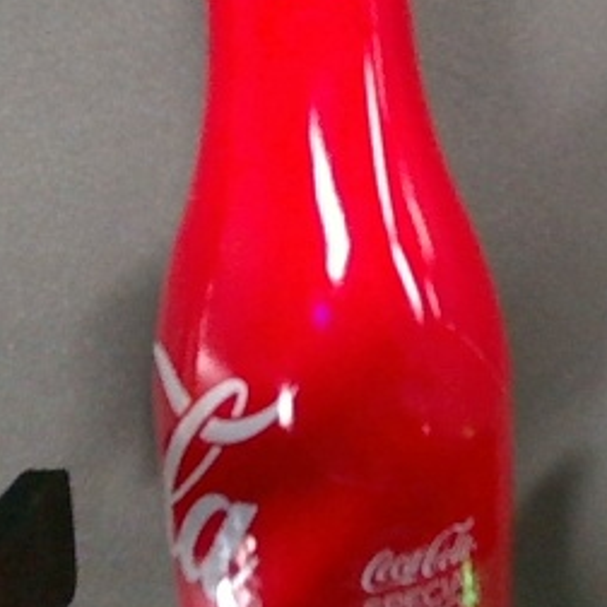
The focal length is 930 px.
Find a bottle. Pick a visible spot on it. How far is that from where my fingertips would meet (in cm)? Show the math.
Where the fingertips would meet: pixel (336, 486), depth ≈ 15.5 cm
Bottle: pixel (331, 389), depth ≈ 11.2 cm
Ahead = object depth - fingertip depth = 11.2 - 15.5 = -4.3 cm
Right of the fingertips ≈ 0.2 cm
Down from the fingertips ≈ -2.6 cm
Straight-line distance = √(ahead² + right² + down²) = √((-4.3)² + 0.2² + (-2.6)²) = 5.0 cm
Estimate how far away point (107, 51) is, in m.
0.152
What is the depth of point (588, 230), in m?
0.165
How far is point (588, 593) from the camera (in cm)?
17.7
